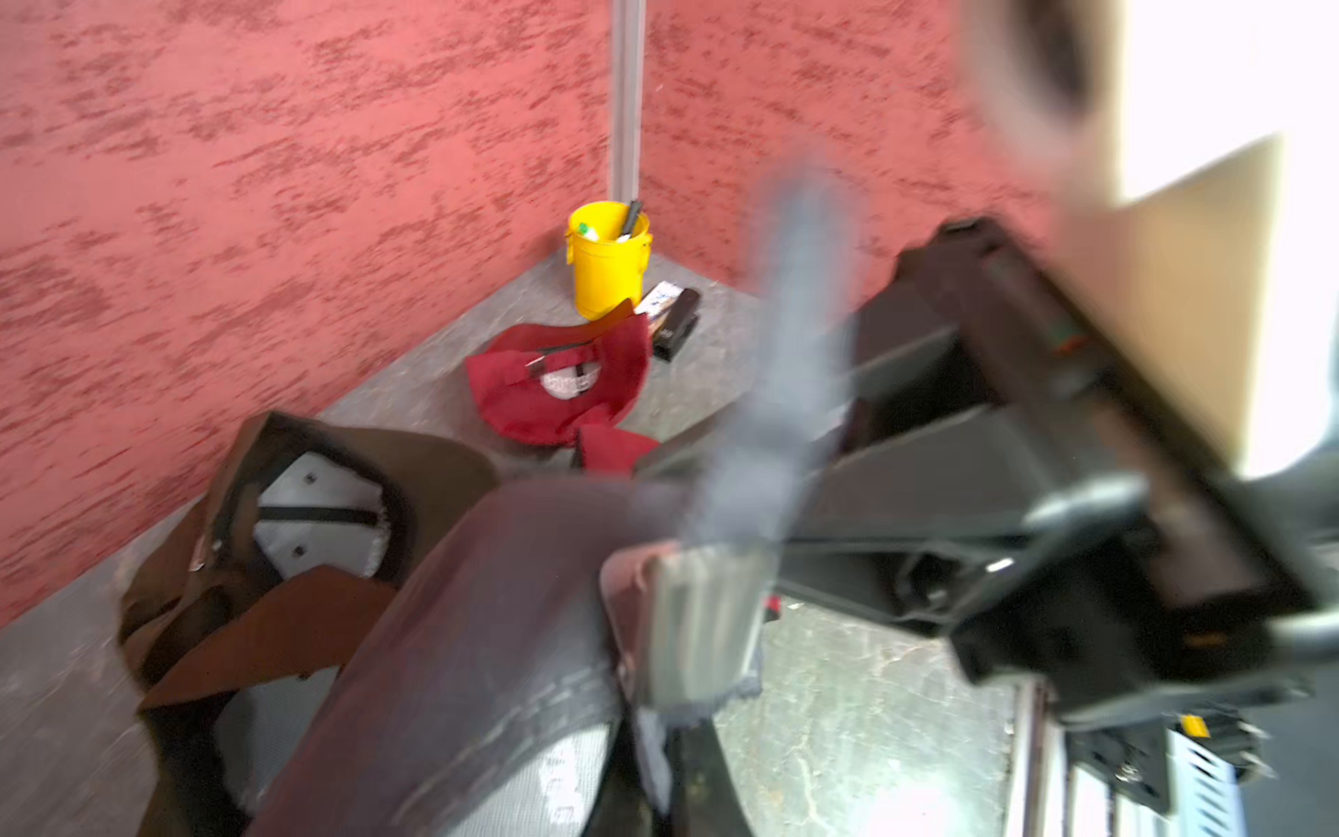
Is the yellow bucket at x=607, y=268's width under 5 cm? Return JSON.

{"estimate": false}

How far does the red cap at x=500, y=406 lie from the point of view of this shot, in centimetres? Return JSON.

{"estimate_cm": 48.6}

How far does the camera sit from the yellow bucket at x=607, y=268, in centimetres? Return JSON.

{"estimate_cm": 59.3}

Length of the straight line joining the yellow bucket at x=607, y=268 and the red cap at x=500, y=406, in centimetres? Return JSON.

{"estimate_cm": 22.0}

